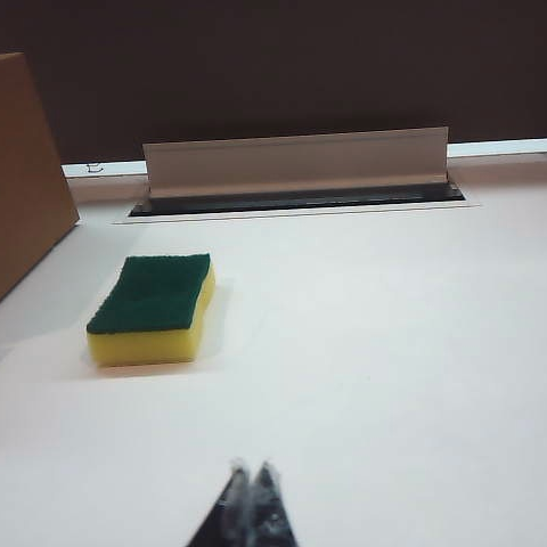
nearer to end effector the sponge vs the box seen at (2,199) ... the sponge
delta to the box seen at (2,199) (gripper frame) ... 9.9 inches left, 3.8 inches down, 13.3 inches forward
